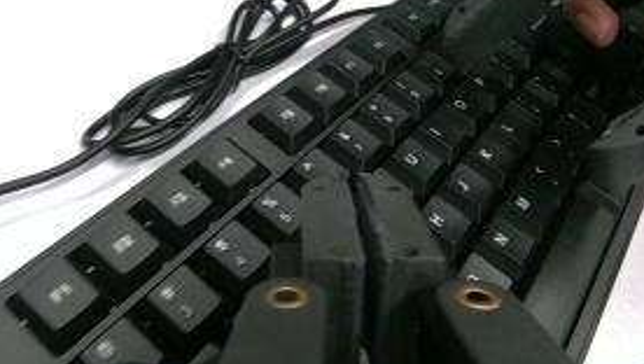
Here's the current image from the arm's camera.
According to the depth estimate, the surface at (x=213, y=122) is 19 cm from the camera.
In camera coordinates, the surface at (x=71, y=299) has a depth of 12 cm.
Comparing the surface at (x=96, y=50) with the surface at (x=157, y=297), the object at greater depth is the surface at (x=96, y=50).
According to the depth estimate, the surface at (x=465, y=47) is 18 cm from the camera.
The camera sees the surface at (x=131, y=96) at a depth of 18 cm.
